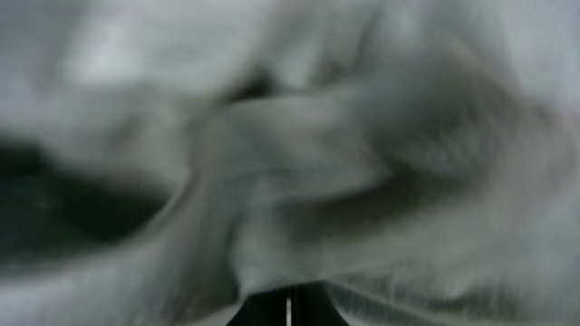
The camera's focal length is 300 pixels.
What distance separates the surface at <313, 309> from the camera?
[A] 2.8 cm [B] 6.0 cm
[B]
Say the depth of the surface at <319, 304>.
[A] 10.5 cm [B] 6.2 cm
[B]
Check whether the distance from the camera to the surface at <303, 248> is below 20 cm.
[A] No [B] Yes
[B]
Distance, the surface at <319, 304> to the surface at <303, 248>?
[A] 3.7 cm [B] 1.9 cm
[A]
